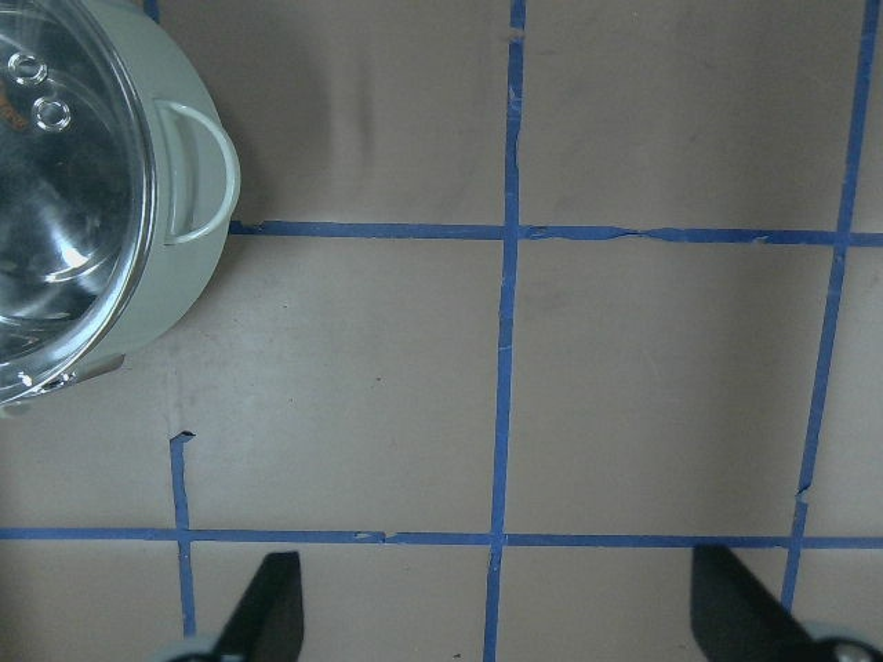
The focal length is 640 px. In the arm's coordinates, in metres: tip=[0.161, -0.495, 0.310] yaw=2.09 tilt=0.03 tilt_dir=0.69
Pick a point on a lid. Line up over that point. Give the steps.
Lid: pixel (75, 155)
Spot straight below the gripper: (459, 349)
Offset right in the image ≈ -0.238 m
Offset up in the image ≈ 0.137 m
Image right, in the arm's axes = (cos(yaw), sin(yaw)) = (cos(2.09), sin(2.09)) = (-0.496, 0.868)
Image up, in the arm's axes = (-sin(yaw), cos(yaw)) = (-0.868, -0.496)
Move = offset right * image right + offset up * image up = -0.238 * (-0.496, 0.868) + 0.137 * (-0.868, -0.496) = (-0.001, -0.275) m
Target = tip + move = (0.161, -0.495) + (-0.001, -0.275) = (0.160, -0.770) m
Distance to move = sqrt((-0.001)^2 + (-0.275)^2) = 0.275 m
Lined up before the move (within 0.02 m)? 0.275 >= 0.02, so no
